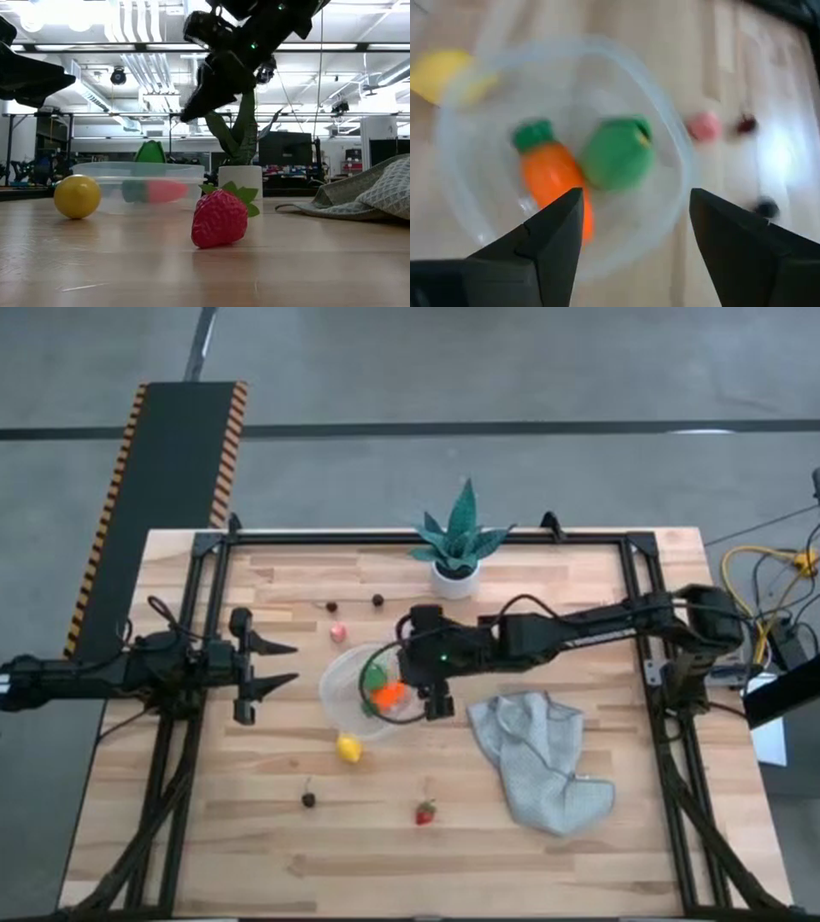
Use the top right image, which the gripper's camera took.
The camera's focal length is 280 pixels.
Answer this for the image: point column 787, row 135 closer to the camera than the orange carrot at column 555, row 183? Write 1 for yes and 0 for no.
0
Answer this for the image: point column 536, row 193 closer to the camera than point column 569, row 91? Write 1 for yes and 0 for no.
1
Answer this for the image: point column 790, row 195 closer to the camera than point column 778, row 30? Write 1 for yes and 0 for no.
1
